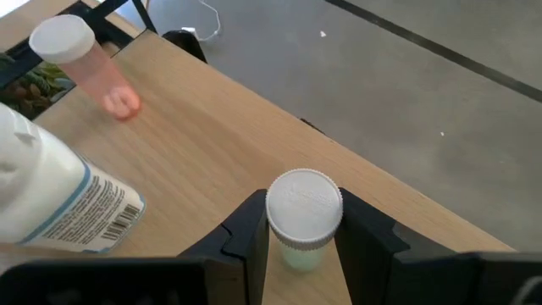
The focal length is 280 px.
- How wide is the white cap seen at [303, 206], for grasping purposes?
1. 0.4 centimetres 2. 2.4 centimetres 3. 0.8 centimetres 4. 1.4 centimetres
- 2
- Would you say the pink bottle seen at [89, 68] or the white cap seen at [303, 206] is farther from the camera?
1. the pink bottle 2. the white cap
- 1
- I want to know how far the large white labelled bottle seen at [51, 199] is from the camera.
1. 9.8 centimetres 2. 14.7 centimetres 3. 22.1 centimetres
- 1
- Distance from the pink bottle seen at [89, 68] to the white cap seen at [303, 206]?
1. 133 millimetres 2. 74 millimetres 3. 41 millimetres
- 1
